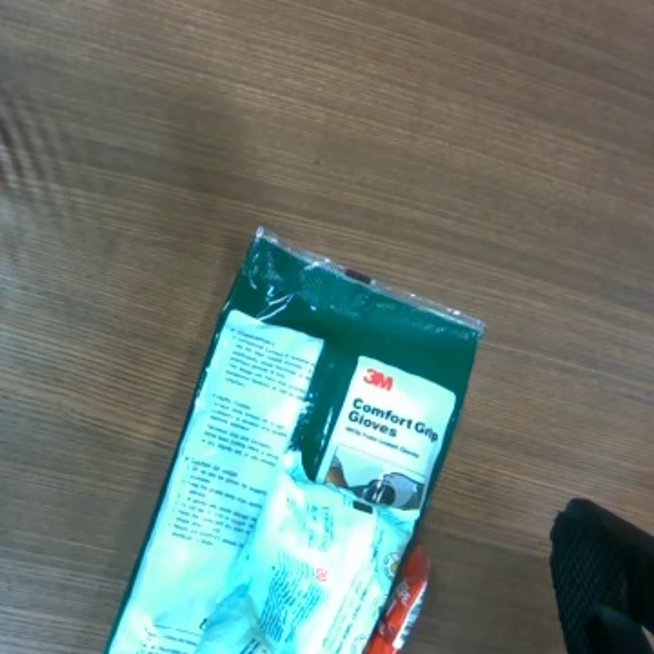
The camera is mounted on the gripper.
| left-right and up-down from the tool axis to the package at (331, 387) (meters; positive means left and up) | -0.04, -0.09 |
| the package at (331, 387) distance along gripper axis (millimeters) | 185 |
